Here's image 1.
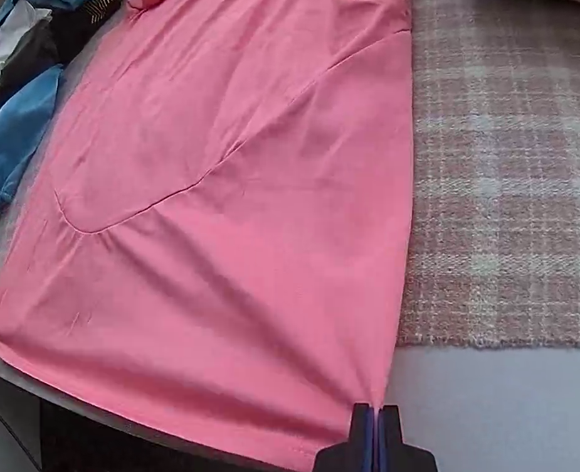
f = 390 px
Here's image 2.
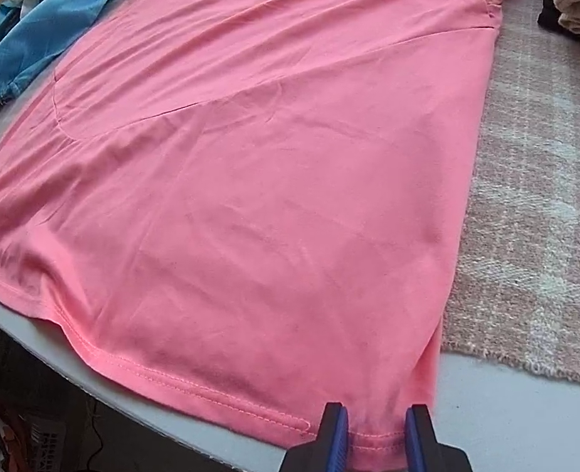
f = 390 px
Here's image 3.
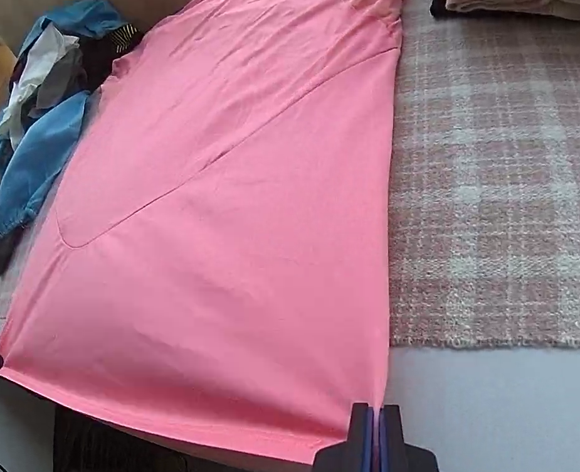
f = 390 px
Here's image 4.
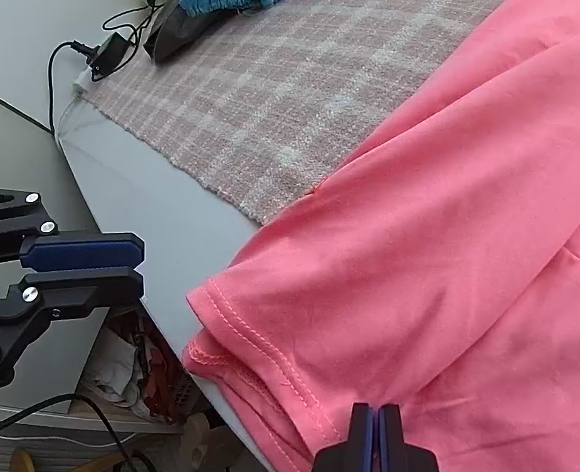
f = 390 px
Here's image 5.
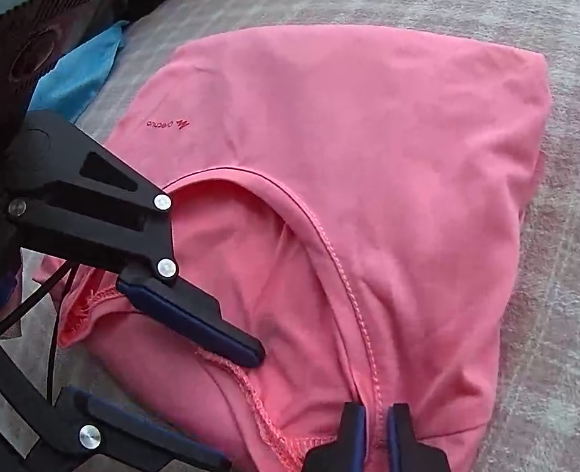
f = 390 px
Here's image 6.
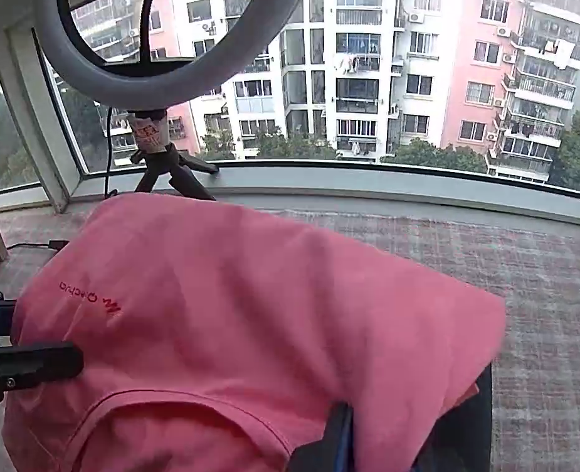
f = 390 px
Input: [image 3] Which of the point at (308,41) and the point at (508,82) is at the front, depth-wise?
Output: the point at (508,82)
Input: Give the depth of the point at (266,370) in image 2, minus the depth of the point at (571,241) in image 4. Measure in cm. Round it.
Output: 4 centimeters
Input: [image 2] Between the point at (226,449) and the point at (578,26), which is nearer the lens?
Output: the point at (226,449)
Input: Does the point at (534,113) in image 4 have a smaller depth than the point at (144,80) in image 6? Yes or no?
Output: yes
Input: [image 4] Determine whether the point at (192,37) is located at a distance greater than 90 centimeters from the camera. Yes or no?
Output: no
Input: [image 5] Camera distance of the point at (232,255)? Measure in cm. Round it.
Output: 18 centimeters
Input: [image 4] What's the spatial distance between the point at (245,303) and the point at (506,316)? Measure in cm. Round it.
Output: 9 centimeters
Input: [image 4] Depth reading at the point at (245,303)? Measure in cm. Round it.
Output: 14 centimeters
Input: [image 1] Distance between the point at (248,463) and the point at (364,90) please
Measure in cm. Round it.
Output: 19 centimeters
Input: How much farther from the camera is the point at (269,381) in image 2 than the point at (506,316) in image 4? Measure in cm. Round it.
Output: 3 centimeters
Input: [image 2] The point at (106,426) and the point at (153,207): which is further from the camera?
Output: the point at (106,426)
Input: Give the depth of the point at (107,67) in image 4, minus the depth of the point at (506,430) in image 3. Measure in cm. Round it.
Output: 43 centimeters
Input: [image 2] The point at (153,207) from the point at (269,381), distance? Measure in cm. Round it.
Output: 11 centimeters
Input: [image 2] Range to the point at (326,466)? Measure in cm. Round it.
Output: 8 centimeters
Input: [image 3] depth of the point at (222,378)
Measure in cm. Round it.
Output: 19 centimeters
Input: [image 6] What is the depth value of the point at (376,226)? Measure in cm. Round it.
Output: 47 centimeters
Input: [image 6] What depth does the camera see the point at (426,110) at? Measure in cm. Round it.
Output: 52 centimeters
